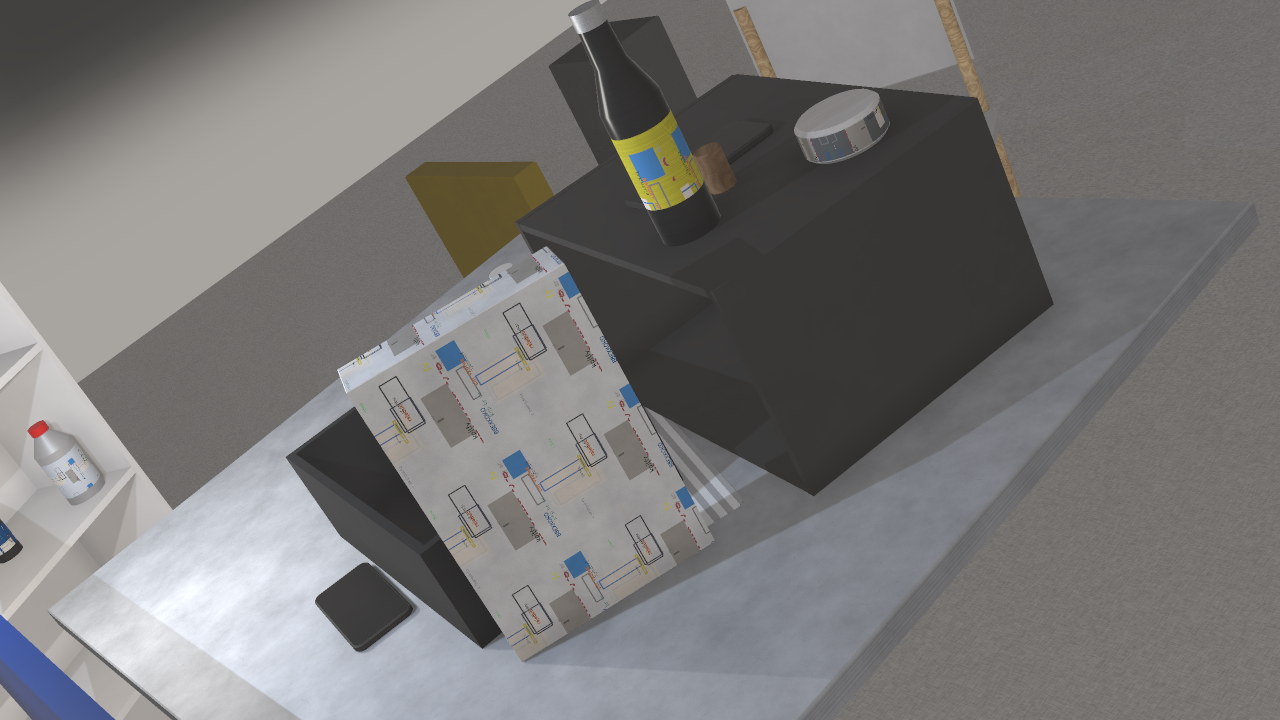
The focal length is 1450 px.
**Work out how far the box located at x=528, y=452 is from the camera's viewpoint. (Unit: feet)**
4.1ft

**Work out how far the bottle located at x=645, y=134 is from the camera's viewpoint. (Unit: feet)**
4.2ft

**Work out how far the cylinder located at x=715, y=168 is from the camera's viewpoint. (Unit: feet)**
4.6ft

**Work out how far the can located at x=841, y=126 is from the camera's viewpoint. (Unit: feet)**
4.3ft

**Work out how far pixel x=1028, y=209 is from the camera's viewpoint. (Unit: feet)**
5.2ft

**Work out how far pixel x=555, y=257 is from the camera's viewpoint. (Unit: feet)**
4.0ft

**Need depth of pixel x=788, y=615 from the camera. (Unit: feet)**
4.0ft

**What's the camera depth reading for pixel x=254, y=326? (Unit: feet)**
17.3ft

